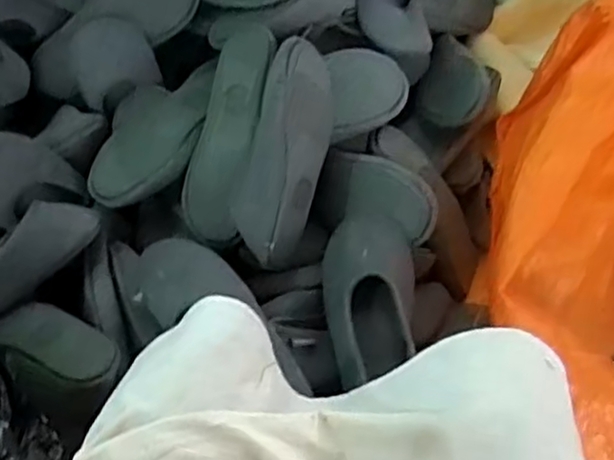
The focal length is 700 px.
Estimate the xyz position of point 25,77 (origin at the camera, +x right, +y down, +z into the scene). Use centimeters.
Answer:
(-33.5, -18.2, 81.7)

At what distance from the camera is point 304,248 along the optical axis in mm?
803

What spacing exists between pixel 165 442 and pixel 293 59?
17.45 inches

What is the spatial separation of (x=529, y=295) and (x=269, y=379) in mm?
426

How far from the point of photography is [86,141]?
0.843 m

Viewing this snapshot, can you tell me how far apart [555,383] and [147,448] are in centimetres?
28.2

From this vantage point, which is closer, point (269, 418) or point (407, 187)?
point (269, 418)

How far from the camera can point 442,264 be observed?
84.4cm

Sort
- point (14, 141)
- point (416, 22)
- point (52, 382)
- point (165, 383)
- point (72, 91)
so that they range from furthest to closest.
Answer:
point (416, 22), point (72, 91), point (14, 141), point (52, 382), point (165, 383)

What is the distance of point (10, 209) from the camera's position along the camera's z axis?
2.497ft

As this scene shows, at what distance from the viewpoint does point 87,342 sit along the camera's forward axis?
2.230ft

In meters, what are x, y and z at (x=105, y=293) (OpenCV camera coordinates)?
(-0.220, 0.069, 0.756)

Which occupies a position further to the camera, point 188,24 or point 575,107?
point 188,24

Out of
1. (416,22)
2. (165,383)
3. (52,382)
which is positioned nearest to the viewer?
(165,383)

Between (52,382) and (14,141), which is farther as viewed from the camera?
(14,141)

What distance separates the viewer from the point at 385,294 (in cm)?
75.0

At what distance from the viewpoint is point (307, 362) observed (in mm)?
714

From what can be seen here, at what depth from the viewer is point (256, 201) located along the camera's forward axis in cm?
73.5

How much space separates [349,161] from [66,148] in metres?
0.342

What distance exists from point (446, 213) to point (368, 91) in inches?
7.28

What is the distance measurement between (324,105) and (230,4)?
236 mm

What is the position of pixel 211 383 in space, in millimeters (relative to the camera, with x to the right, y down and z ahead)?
(-62, 99, 451)

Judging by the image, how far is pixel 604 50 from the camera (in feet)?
2.518
